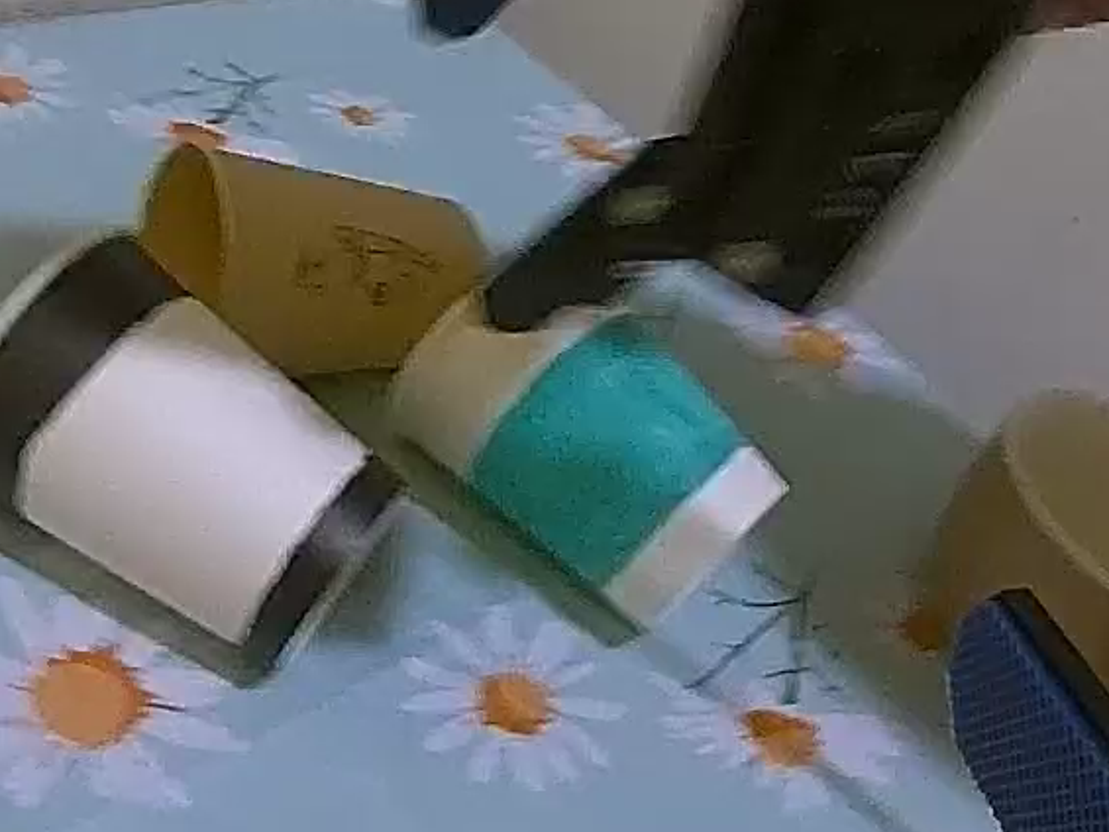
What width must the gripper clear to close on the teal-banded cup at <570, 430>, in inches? Close to 2.4 in.
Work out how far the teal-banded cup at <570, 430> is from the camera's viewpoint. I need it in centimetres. About 30.4 cm.
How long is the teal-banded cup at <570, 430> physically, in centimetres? I make the teal-banded cup at <570, 430> about 9.6 cm.
